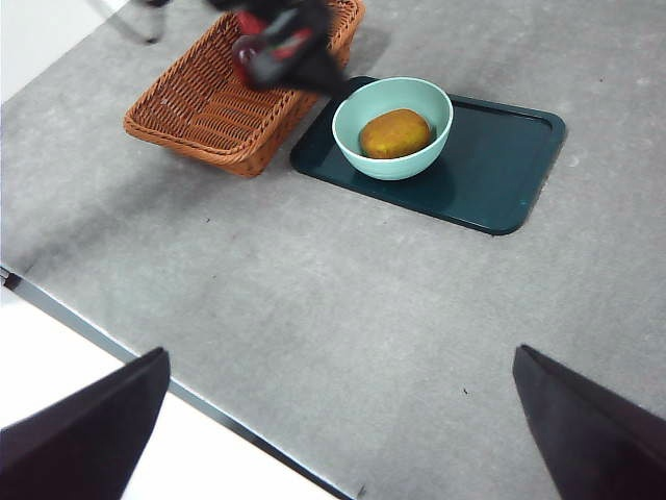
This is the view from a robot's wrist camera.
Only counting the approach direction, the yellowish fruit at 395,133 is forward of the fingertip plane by 37.3 cm.
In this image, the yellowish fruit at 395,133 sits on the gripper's right.
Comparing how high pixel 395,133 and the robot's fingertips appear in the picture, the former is higher.
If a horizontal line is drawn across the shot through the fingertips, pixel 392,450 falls below it.
